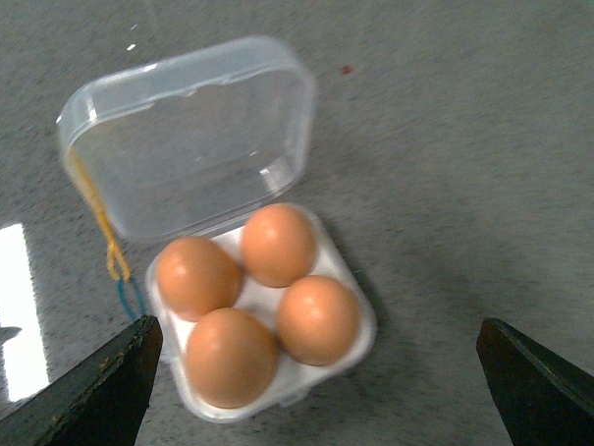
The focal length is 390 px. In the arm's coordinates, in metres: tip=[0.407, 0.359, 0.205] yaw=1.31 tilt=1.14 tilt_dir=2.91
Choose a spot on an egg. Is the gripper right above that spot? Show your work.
Egg: at (231, 361)
Going straight down, the gripper lands at: (304, 422)
Offset right in the picture: about -0.030 m
Offset up in the picture: about 0.012 m
Picture right, in the arm's axes = (cos(yaw), sin(yaw)) = (cos(1.31), sin(1.31)) = (0.258, 0.966)
Picture up, in the arm's axes = (-sin(yaw), cos(yaw)) = (-0.966, 0.258)
Move = offset right * picture right + offset up * picture up = -0.030 * (0.258, 0.966) + 0.012 * (-0.966, 0.258) = (-0.019, -0.026) m
New position = tip + move = (0.407, 0.359) + (-0.019, -0.026) = (0.388, 0.333) m
Distance to move = sqrt((-0.019)^2 + (-0.026)^2) = 0.032 m
Lined up (within 0.02 m)? 0.032 >= 0.02, so no
